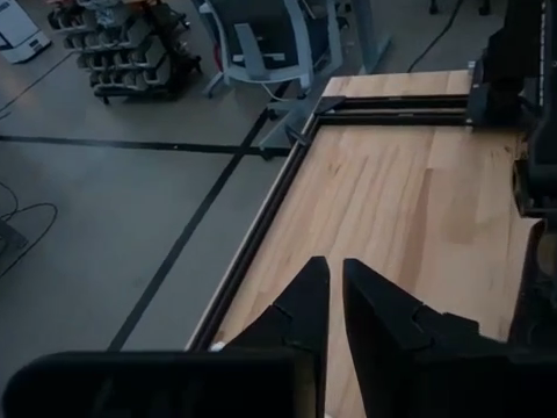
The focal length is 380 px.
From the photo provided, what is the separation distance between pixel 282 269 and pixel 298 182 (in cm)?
19.9

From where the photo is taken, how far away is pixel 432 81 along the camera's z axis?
32.09 inches

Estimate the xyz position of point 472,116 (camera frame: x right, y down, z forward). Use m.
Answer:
(0.361, -0.171, 0.674)

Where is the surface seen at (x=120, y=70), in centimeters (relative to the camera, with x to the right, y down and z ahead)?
(-124.9, -109.8, 304.5)

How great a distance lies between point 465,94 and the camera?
73.3 centimetres

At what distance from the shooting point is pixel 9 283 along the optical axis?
87.23 inches

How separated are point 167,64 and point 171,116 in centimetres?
45.8

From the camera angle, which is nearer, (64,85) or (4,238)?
(4,238)

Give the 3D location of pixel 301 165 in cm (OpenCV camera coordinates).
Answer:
(4.8, -9.0, 78.1)

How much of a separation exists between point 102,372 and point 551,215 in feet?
1.09

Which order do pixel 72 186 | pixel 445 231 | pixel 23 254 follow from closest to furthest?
pixel 445 231
pixel 23 254
pixel 72 186

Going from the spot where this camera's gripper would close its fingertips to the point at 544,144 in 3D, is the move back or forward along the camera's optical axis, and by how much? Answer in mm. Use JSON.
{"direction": "forward", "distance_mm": 194}

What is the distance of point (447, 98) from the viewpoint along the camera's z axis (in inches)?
29.22

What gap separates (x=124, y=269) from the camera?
1996 millimetres

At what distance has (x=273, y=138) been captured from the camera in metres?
2.31

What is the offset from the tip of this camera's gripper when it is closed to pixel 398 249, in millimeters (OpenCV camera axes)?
(172, 43, 468)

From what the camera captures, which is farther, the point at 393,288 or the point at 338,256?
the point at 338,256

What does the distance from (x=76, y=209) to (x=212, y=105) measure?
119.6 centimetres

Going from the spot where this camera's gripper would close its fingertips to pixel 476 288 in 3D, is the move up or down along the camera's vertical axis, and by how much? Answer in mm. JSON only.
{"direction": "down", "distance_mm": 89}

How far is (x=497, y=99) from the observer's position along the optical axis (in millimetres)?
638

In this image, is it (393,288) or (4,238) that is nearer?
(393,288)

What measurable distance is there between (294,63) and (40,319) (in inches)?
70.04

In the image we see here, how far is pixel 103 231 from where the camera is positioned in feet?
7.42

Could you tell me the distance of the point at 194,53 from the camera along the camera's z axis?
3.40m

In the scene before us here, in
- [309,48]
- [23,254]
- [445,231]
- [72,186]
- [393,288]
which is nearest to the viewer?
[393,288]

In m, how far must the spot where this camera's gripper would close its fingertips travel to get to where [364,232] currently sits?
0.53

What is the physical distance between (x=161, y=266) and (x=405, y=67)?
195.7 centimetres
